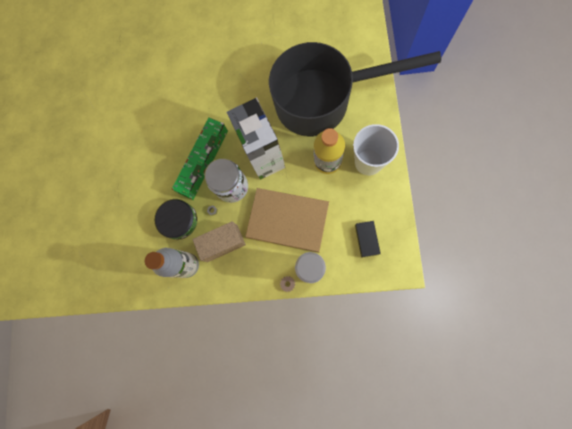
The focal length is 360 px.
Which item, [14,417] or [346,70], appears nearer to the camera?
[346,70]

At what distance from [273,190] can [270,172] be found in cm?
4.3

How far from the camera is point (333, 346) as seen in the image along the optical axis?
1.611m

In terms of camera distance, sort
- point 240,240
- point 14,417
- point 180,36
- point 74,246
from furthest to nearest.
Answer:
point 14,417 > point 180,36 > point 74,246 > point 240,240

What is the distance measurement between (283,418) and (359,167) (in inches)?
50.95

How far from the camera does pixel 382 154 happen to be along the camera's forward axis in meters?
0.770

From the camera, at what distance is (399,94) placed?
1.808 meters

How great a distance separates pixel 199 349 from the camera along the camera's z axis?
1656 millimetres

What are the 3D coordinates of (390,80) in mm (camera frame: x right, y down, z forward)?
(235, -302, 818)

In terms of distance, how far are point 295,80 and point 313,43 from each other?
0.104 m

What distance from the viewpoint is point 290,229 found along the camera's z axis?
0.751 m

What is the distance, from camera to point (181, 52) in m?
0.877

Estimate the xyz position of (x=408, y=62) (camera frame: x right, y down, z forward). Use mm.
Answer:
(237, -294, 700)

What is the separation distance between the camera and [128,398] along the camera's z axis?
5.389ft

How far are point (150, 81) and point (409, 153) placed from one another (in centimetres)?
127.2

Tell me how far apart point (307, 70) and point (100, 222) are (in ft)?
1.917

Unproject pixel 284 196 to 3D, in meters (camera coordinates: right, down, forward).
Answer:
(-0.003, -0.039, 0.765)

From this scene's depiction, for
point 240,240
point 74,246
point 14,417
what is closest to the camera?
point 240,240

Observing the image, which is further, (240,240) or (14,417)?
(14,417)

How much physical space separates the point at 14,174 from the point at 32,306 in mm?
312

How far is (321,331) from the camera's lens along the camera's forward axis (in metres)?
1.628

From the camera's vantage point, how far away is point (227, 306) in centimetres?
168.3
